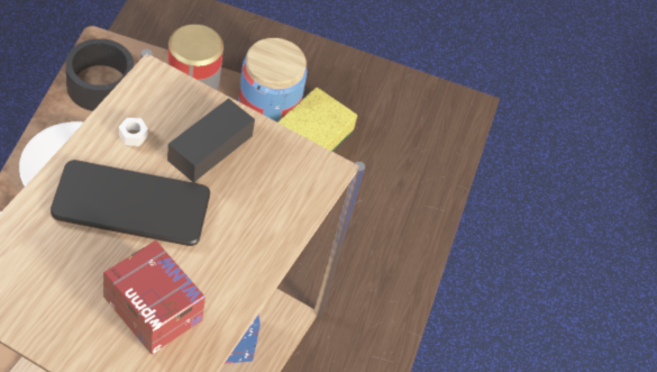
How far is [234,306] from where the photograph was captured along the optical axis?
116.1 cm

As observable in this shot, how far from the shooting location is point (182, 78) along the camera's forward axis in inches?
51.71

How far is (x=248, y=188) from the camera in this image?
1.24 m

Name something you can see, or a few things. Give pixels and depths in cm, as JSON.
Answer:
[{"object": "jar", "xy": [273, 78], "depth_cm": 162.6}, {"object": "block", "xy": [210, 139], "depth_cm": 123.4}, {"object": "phone", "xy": [130, 202], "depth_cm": 120.1}]

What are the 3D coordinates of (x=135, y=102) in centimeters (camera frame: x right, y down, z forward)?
(-20.6, -8.9, 128.5)

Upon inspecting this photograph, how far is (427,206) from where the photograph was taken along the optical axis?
1.66 m

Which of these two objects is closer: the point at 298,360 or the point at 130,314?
the point at 130,314

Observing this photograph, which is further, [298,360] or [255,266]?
[298,360]

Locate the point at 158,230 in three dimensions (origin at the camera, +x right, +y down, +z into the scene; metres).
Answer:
(-0.167, 0.044, 1.187)

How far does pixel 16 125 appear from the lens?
109.63 inches

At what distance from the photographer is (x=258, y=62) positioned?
5.374 ft

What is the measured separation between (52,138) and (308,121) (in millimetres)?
348

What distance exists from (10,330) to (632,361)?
1.84m

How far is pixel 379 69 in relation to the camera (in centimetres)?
179.3

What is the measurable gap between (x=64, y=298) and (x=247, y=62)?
1.919 ft

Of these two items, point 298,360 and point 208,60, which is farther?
point 208,60

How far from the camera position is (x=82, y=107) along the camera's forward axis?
1.67 m

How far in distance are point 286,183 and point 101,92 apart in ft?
1.59
